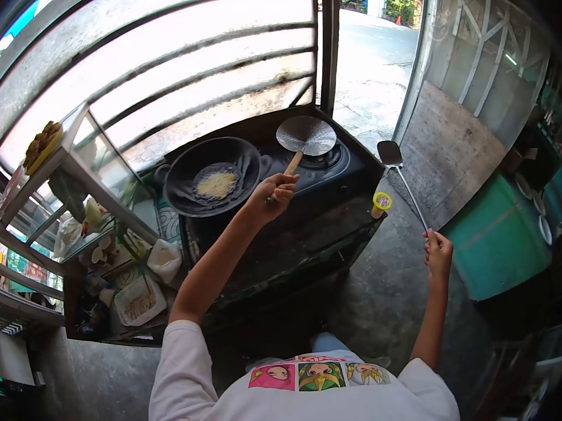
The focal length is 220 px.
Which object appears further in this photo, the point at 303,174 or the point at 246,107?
the point at 303,174

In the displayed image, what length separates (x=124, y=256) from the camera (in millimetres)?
739

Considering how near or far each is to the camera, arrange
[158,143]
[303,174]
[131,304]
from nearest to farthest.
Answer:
[131,304] → [158,143] → [303,174]

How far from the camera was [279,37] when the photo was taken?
61.1 cm

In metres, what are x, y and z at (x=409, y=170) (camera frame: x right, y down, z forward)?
(1.038, -0.326, 1.495)

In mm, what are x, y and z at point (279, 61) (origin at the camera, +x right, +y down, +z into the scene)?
(2, -585, 699)

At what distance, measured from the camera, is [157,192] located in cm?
94.7

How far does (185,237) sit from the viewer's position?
2.639 feet

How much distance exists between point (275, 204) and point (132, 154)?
69.8cm

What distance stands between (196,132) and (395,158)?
73.4 centimetres

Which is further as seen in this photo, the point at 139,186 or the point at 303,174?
the point at 303,174

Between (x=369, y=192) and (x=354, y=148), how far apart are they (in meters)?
0.202

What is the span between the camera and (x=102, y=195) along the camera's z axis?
581 millimetres

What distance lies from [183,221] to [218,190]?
219 mm

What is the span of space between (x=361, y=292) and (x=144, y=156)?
60.03 inches

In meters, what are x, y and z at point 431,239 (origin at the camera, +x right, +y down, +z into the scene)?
(0.320, 0.058, 0.375)

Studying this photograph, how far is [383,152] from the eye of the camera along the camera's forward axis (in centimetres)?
52.4

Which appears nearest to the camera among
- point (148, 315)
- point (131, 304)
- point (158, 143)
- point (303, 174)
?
point (148, 315)

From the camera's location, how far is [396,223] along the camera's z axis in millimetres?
1586

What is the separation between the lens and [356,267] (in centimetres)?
144.6

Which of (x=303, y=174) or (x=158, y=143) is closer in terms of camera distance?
(x=158, y=143)

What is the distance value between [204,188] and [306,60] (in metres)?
0.674

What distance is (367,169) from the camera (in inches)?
32.38
